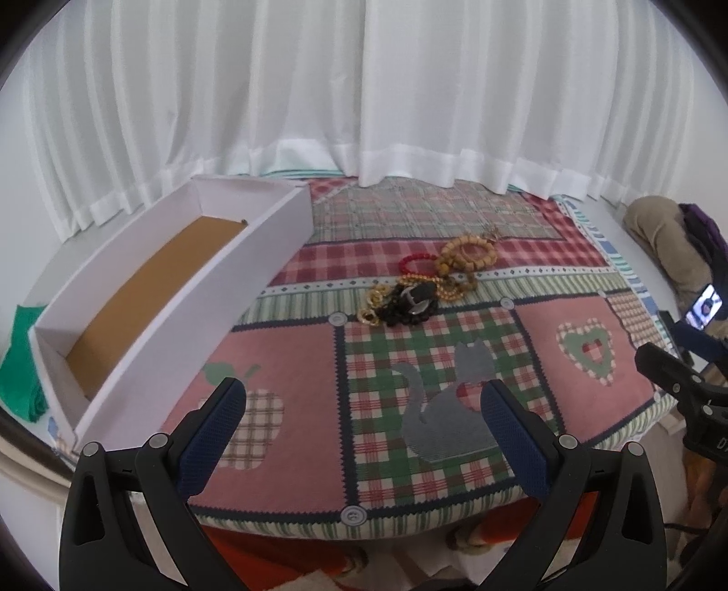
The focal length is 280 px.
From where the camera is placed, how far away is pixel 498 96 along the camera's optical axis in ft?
1.56

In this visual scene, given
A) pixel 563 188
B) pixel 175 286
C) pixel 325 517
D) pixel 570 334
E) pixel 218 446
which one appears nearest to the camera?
pixel 218 446

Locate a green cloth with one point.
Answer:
(21, 359)

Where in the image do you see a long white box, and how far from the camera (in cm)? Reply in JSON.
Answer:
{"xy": [150, 309], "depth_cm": 36.0}

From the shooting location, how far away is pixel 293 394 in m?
0.28

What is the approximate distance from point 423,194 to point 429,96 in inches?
9.46

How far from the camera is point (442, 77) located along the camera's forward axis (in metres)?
0.45

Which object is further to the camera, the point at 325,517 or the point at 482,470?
the point at 482,470

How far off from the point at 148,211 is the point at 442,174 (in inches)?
25.52

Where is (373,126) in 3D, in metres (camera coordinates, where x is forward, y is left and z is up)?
(0.514, -0.026, 0.372)

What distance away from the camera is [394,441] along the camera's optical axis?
0.814ft

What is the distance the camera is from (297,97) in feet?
1.77

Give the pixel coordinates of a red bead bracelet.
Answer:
(414, 262)

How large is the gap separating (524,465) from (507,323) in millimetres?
320

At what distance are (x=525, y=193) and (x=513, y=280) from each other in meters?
0.40

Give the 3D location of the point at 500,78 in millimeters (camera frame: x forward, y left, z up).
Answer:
(442, -326, 522)

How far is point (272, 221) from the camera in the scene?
360 mm

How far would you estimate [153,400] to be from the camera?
23.0cm

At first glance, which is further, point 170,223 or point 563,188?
point 563,188

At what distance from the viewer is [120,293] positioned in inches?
15.06
